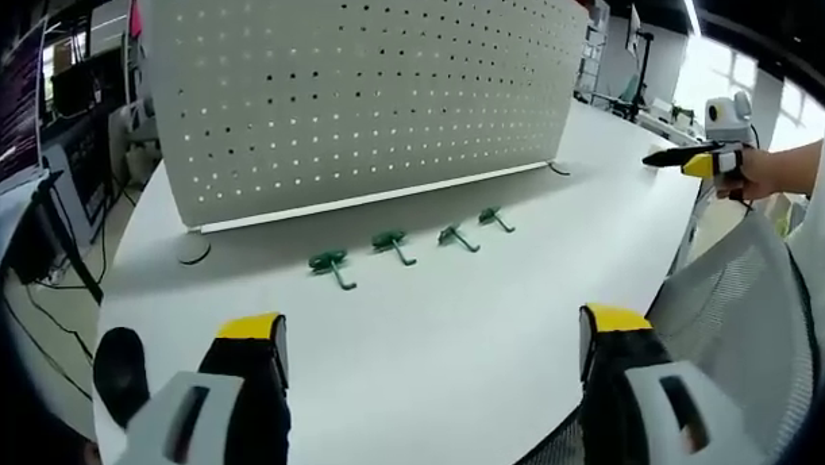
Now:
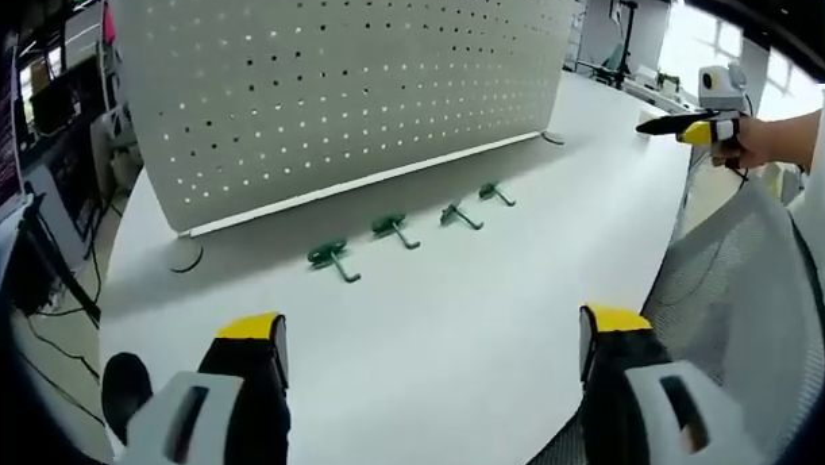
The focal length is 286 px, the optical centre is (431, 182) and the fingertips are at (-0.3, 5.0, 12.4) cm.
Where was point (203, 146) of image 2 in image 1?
[220, 150]
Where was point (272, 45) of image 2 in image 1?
[291, 62]
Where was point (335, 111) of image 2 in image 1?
[347, 130]
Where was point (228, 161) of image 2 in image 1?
[243, 167]
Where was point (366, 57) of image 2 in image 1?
[379, 81]
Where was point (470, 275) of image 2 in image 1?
[464, 293]
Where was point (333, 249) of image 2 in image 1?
[333, 258]
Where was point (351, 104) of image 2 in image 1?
[363, 124]
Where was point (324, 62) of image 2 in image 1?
[339, 83]
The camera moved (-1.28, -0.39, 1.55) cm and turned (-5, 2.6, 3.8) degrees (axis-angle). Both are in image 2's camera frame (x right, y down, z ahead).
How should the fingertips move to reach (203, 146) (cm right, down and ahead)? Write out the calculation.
Same point in image 1: (220, 150)
Lens distortion: too large to triangulate
Depth ≈ 22.1 cm
Right of the camera ≈ -23.3 cm
Down from the camera ≈ -3.6 cm
Offset = (right, down, depth) - fingertips = (-23.3, -3.6, 22.1) - (-0.3, 5.0, 12.4) = (-23.0, -8.6, 9.7) cm
Between the fingers? no
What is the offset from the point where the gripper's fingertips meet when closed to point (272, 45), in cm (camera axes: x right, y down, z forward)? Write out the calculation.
Same point in image 1: (291, 62)
Lens distortion: too large to triangulate
Depth ≈ 22.2 cm
Right of the camera ≈ -15.4 cm
Down from the camera ≈ -13.2 cm
Offset = (right, down, depth) - fingertips = (-15.4, -13.2, 22.2) - (-0.3, 5.0, 12.4) = (-15.1, -18.2, 9.8) cm
Between the fingers? no
